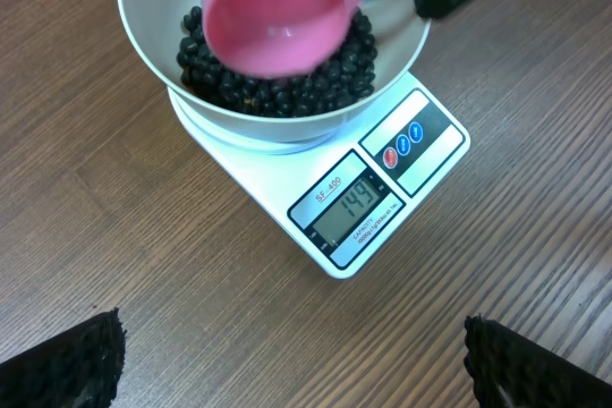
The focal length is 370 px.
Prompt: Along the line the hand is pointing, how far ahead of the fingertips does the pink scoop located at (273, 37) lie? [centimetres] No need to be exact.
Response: 16 cm

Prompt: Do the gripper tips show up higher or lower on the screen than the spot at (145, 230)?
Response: Lower

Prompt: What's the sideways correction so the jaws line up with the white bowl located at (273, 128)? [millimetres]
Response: 15 mm left

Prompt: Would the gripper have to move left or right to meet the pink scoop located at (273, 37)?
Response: Left

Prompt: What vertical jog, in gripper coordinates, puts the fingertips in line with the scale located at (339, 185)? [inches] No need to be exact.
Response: 1 in down

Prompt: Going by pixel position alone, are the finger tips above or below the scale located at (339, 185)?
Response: Below

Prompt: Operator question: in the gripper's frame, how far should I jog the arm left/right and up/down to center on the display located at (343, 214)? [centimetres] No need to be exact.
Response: 3 cm right; 5 cm down

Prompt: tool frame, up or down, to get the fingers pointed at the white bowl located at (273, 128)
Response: Up

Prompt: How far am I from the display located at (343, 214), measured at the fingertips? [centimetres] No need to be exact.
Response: 16 cm

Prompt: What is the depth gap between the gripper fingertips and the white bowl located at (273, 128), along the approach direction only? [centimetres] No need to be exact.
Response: 12 cm

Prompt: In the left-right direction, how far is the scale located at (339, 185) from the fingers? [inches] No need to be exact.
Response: 1 in right

